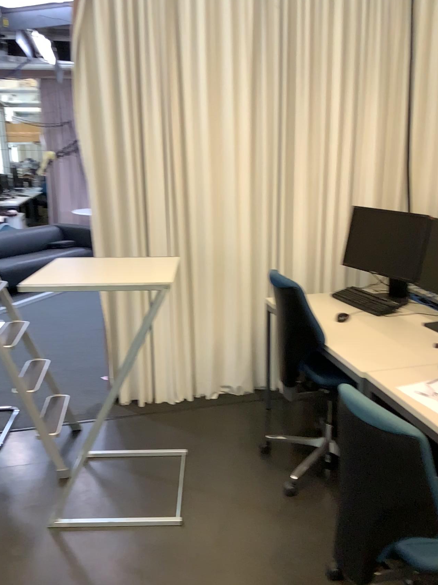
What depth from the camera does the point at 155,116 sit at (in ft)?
10.3

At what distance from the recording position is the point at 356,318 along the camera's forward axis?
283 cm

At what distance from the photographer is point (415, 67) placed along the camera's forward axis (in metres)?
3.45

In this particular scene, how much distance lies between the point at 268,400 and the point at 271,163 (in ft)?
4.87

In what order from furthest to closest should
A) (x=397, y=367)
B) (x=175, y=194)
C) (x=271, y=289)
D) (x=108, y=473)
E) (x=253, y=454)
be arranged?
(x=175, y=194), (x=253, y=454), (x=108, y=473), (x=271, y=289), (x=397, y=367)

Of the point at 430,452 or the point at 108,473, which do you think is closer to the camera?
the point at 430,452

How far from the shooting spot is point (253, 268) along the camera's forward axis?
139 inches

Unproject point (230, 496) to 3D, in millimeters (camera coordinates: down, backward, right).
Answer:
(968, -2602, 52)

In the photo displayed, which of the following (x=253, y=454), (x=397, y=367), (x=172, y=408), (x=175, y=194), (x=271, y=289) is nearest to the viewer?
(x=397, y=367)

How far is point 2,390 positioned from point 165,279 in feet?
7.11

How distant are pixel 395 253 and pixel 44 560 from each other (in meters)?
2.27

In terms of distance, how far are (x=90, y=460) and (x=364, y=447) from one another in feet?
5.60

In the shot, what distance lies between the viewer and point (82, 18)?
295 centimetres

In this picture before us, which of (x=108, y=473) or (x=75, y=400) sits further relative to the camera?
(x=75, y=400)

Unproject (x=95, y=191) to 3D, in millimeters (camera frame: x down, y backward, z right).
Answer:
(-601, -3272, -735)

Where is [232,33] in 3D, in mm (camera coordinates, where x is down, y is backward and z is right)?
(-1475, -3148, 77)

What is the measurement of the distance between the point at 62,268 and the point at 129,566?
1.25 metres

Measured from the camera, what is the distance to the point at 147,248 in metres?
3.38

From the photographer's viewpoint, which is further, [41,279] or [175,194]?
[175,194]

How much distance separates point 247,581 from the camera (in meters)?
2.08

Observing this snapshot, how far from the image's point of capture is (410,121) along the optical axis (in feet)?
11.5

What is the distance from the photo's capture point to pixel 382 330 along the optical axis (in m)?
2.65

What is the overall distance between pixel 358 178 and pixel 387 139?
31 cm
